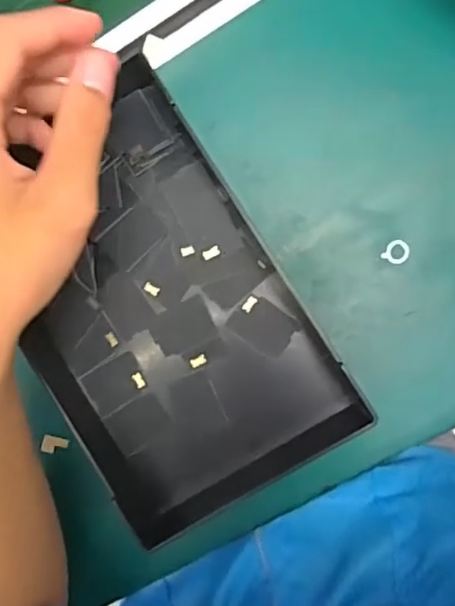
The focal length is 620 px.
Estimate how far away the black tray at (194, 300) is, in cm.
40.8
